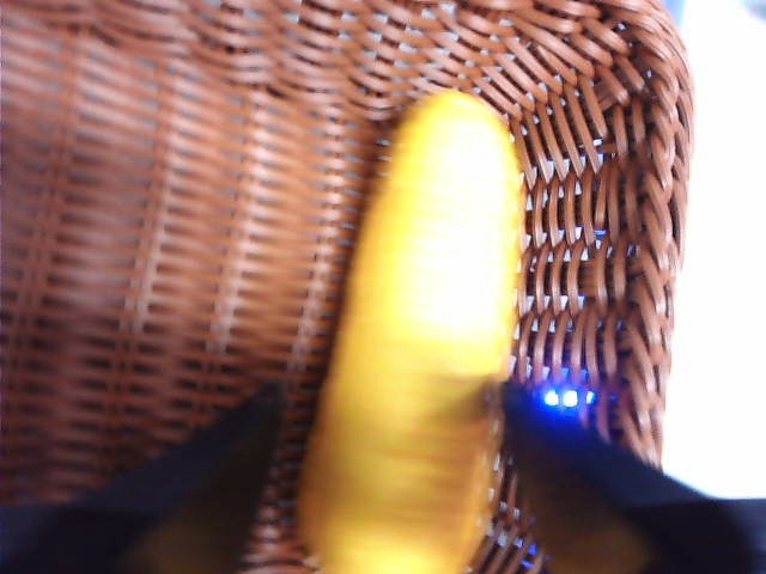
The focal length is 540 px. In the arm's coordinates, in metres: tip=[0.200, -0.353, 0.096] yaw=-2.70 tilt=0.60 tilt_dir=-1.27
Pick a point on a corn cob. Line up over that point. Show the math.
Corn cob: at (425, 360)
Spot straight below the gripper: (390, 398)
Gap right in the image ≈ 0.009 m
Gap up in the image ≈ 0.009 m
Image right, in the arm's axes = (cos(yaw), sin(yaw)) = (cos(-2.70), sin(-2.70)) = (-0.904, -0.427)
Image up, in the arm's axes = (-sin(yaw), cos(yaw)) = (0.427, -0.904)
Move = gap right × image right + gap up × image up = 0.009 × (-0.904, -0.427) + 0.009 × (0.427, -0.904) = (-0.004, -0.012) m
Goal = tip + move = (0.200, -0.353) + (-0.004, -0.012) = (0.196, -0.365) m
Distance to move = √((-0.004)² + (-0.012)²) = 0.013 m
Lined up already (within 0.02 m)? 0.013 < 0.02, so yes
